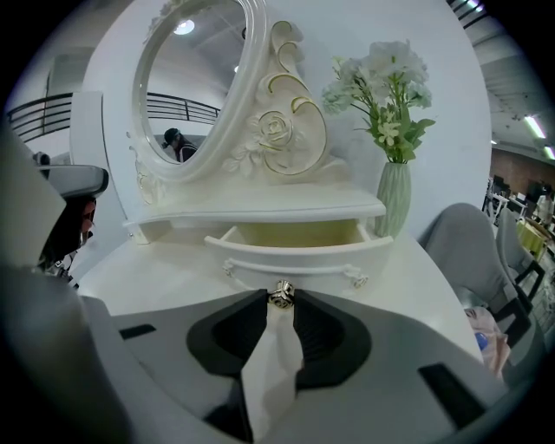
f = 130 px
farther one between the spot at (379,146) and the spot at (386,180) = spot at (386,180)
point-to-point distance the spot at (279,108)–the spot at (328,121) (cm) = 8
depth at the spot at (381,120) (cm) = 10
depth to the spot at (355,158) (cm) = 18
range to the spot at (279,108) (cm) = 18
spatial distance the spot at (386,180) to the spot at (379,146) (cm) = 5
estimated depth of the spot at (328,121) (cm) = 17
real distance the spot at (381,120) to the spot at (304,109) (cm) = 12
